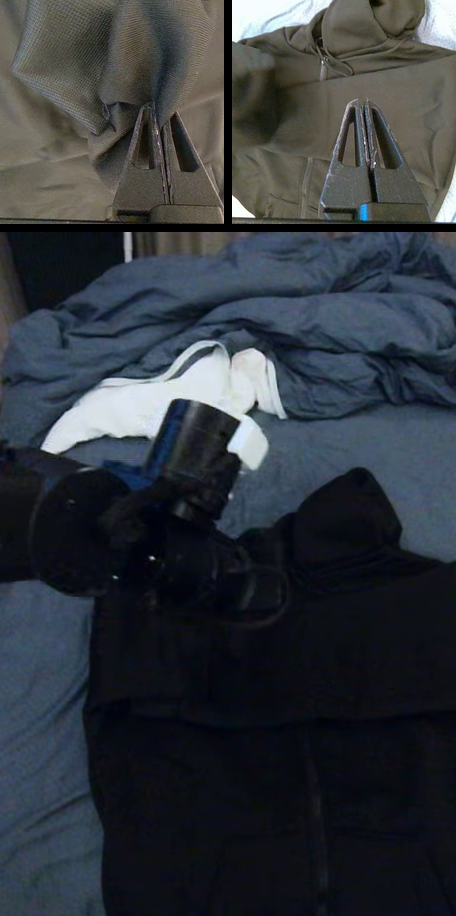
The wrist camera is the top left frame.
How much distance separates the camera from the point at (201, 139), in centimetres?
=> 34.5 centimetres.
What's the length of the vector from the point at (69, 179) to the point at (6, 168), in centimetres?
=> 8.1 centimetres.
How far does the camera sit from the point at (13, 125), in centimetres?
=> 26.2 centimetres.
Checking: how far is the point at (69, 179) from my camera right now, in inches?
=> 12.0 inches.
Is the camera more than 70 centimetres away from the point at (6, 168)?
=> Nope.
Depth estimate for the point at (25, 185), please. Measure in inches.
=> 11.4 inches.
